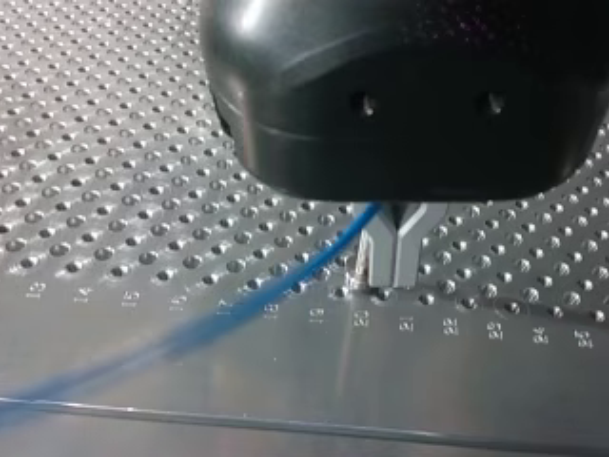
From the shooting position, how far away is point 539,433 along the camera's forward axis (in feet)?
0.700

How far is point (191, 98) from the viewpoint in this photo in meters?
0.386

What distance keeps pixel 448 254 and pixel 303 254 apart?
0.073 metres

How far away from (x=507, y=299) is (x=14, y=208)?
242 mm

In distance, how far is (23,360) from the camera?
0.752 ft

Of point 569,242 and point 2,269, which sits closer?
point 2,269

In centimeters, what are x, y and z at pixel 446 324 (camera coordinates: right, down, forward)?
(6.3, 4.3, 25.2)

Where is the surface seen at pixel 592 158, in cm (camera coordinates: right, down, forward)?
(18.3, -4.4, 35.8)

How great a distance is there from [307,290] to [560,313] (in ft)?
0.387

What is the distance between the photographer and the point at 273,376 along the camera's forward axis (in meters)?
0.228

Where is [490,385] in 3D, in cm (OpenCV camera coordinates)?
(7.5, 6.4, 22.9)

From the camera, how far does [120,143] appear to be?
1.123 feet

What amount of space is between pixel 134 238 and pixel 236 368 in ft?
0.301

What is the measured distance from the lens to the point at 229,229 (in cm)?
29.2

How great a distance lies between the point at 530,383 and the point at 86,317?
18.5 cm

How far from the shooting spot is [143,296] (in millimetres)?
257

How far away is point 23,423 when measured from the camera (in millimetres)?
210

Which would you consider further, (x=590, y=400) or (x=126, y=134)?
(x=126, y=134)

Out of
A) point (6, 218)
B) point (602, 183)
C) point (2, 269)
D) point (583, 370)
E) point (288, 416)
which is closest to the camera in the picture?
point (288, 416)

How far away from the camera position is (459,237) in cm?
29.7

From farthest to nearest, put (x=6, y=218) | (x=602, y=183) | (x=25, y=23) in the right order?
(x=25, y=23) > (x=602, y=183) > (x=6, y=218)

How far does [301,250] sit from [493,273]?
0.095 meters
